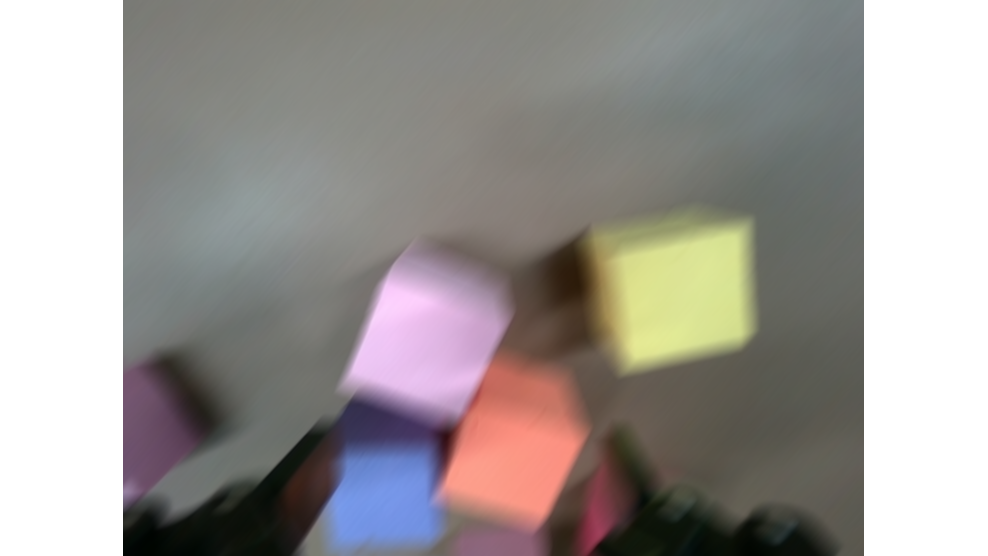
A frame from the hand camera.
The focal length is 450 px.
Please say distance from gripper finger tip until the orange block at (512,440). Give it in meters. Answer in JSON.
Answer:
{"estimate_m": 0.067}
